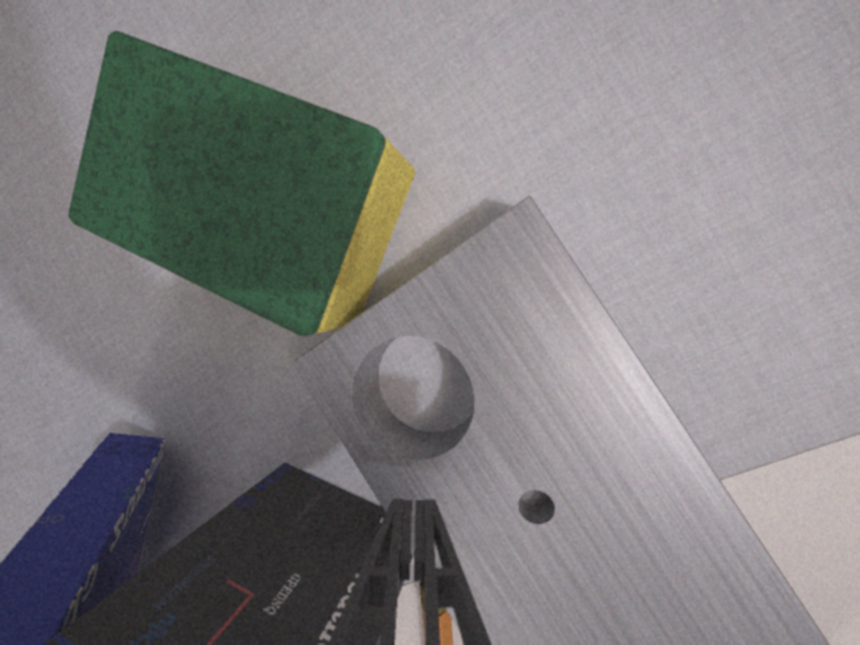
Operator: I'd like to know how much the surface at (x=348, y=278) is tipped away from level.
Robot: about 89°
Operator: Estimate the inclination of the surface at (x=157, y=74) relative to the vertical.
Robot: about 90°
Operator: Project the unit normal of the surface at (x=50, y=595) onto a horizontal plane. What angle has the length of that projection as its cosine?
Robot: about 0°
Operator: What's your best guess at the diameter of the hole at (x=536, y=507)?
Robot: about 10 millimeters
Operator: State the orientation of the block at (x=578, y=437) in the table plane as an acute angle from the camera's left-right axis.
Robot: about 56°
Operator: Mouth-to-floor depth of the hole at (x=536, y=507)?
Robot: about 9 millimeters
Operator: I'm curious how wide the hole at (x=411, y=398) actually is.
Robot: about 38 millimeters
